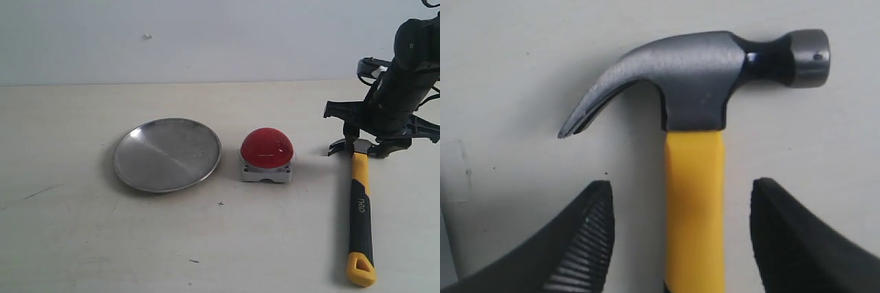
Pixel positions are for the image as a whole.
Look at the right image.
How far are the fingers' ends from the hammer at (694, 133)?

4 centimetres

